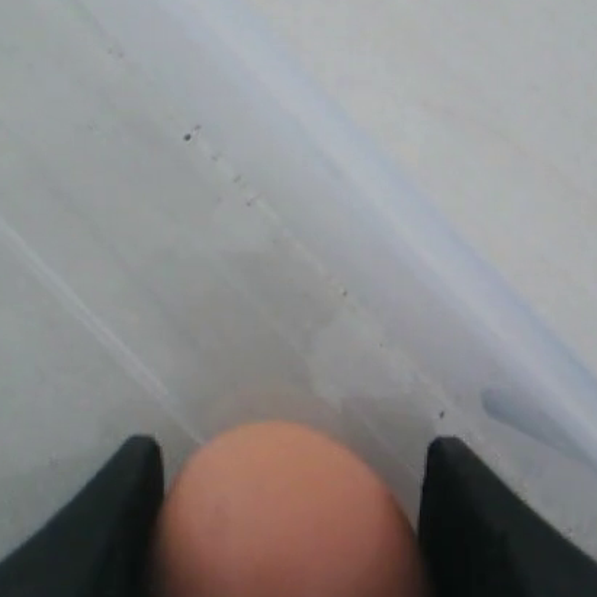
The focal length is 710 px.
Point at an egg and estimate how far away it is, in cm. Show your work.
Pixel: (288, 570)
Endpoints: (151, 550), (419, 550)
Size in pixels = 419 - 151 = 268 px
Real size ~ 3.8 cm
Distance from the camera = focal length * real size / size in pixels = 710 * 3.8 / 268 = 10.1 cm
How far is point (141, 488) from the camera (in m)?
0.10
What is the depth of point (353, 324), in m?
0.14
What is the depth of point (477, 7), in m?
0.14
